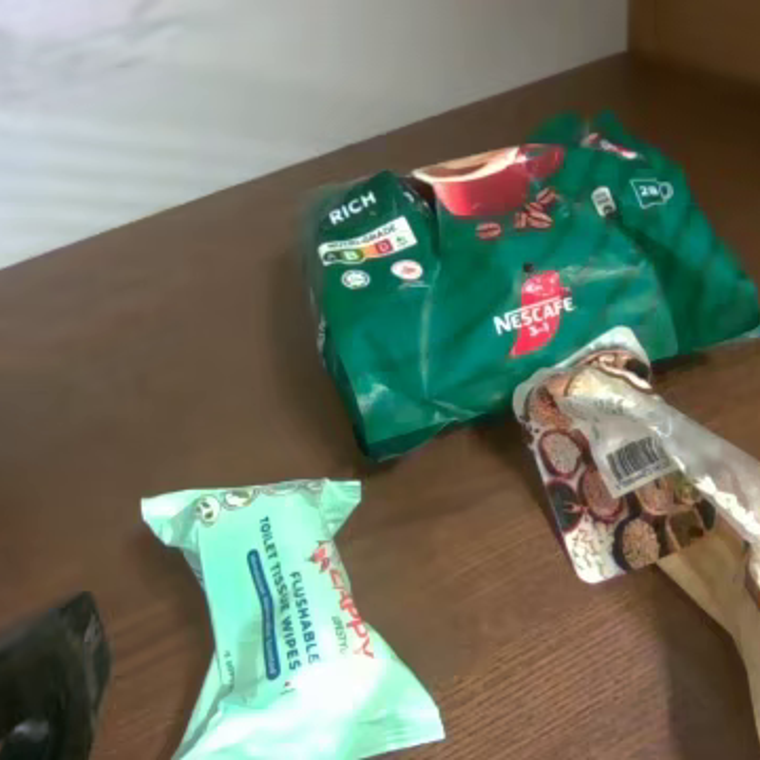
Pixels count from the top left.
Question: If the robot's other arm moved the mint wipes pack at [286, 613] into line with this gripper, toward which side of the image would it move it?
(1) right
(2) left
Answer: (1)

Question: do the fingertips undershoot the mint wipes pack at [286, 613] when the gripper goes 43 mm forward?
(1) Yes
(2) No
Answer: (1)

